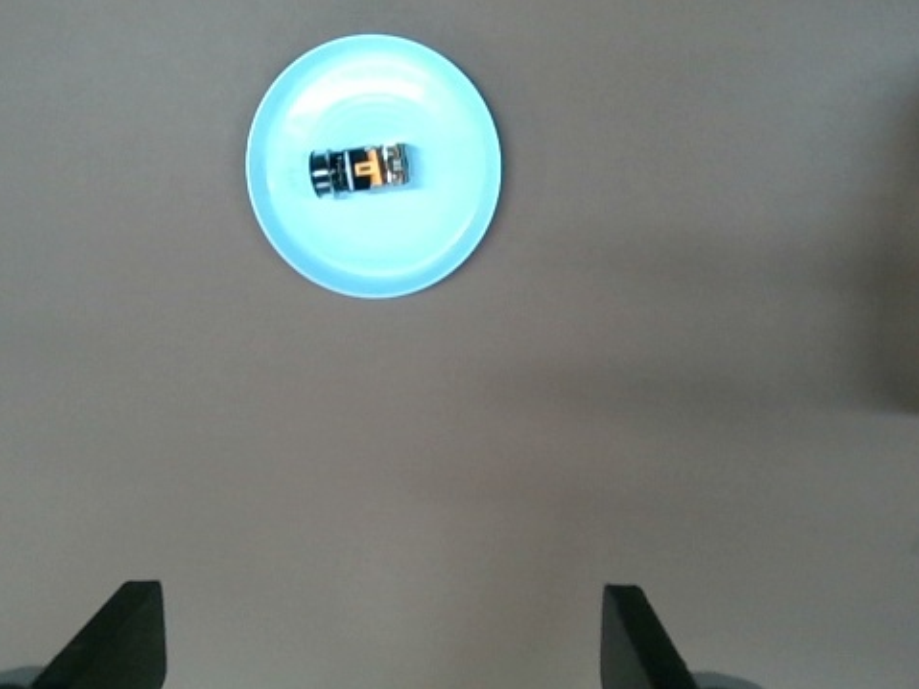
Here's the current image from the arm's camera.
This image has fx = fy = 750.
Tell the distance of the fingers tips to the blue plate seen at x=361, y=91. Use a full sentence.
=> The separation between the fingertips and the blue plate measures 45 cm.
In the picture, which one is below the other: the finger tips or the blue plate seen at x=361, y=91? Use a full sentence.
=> In the picture, the finger tips are below the blue plate seen at x=361, y=91.
